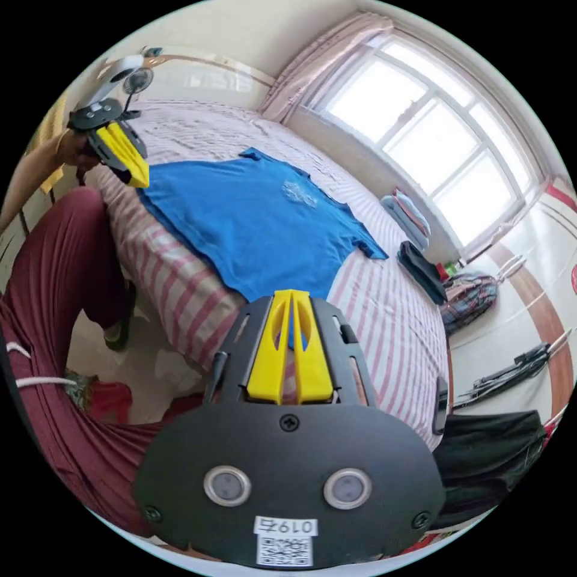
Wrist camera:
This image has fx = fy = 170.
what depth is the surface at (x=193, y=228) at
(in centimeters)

approximately 32.3 cm

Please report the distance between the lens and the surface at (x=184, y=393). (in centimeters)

approximately 78.3 cm

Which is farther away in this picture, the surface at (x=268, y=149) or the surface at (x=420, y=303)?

the surface at (x=268, y=149)

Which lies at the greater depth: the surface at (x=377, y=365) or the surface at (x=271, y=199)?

the surface at (x=271, y=199)

